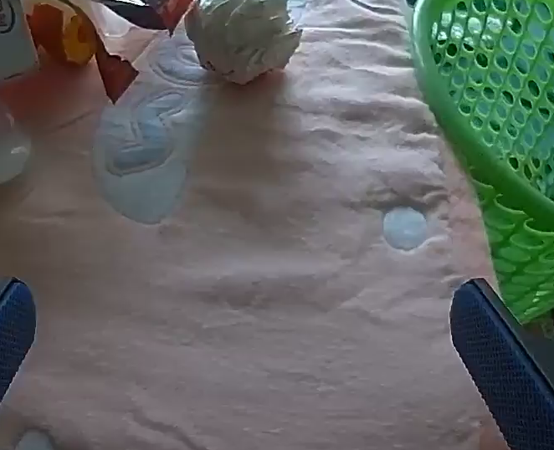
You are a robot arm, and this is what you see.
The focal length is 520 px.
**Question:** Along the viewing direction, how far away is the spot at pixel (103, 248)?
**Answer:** 8.5 inches

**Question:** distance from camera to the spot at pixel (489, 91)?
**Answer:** 18.0 inches

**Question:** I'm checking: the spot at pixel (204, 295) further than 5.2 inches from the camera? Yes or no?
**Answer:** yes

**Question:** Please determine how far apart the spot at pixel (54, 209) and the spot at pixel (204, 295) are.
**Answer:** 3.3 inches

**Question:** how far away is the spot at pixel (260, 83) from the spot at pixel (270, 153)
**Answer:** 2.1 inches

